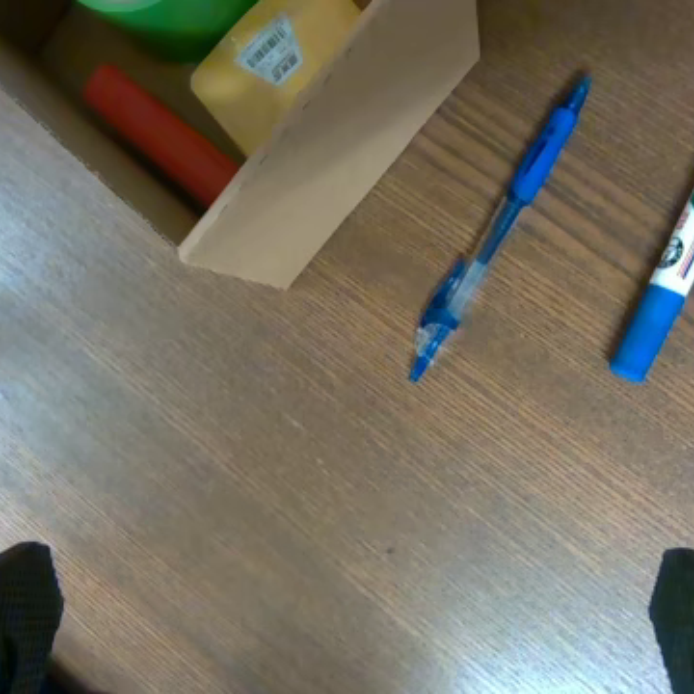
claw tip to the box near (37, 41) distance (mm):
337
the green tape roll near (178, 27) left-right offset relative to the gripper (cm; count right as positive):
-8.0
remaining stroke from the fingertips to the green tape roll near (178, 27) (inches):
9.1
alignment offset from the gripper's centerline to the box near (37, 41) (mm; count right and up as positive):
-167, 81
